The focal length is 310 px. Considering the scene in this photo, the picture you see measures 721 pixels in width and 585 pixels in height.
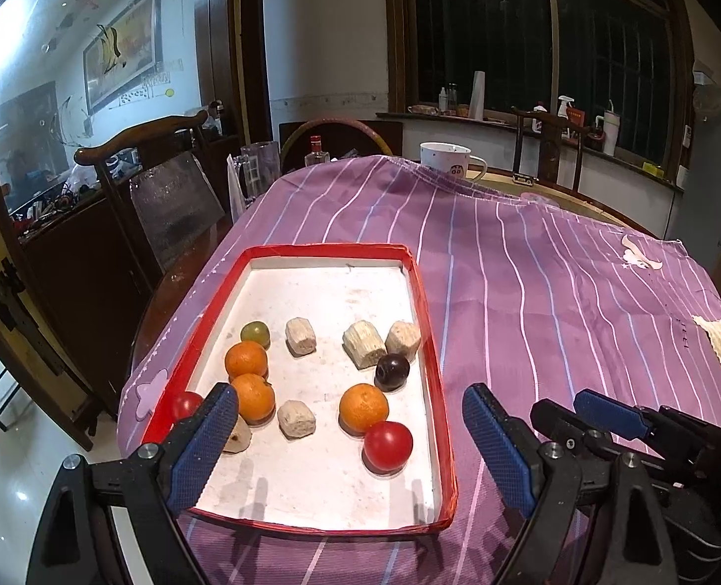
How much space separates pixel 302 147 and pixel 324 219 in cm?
156.9

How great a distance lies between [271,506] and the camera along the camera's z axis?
154mm

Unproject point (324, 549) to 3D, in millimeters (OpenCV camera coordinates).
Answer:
(-20, 152, 133)

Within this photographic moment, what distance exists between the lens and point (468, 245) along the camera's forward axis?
407 millimetres

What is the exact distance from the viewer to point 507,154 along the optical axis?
1.390m

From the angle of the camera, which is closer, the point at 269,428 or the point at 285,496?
the point at 285,496

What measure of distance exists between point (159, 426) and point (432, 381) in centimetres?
20.8

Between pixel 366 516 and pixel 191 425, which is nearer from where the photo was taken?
pixel 191 425

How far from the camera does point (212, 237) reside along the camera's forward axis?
536 mm

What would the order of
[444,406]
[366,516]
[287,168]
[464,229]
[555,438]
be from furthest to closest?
[287,168] > [464,229] > [444,406] > [366,516] > [555,438]

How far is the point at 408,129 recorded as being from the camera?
4.982 ft

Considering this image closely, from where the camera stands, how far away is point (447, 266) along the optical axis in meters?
0.359

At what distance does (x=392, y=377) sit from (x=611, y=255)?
1.598 feet

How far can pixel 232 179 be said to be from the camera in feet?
1.392

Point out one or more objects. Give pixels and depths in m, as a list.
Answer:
- orange [364,408]: 0.188 m
- red tomato [388,444]: 0.167 m
- small pale chunk [296,418]: 0.187 m
- dark plum [393,372]: 0.223 m
- green fruit [254,333]: 0.255 m
- red-rimmed tray [430,345]: 0.236 m

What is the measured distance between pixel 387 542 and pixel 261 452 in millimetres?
105

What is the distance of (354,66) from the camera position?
1382mm

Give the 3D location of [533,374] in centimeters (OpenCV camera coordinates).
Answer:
(15.4, 7.2, 23.3)
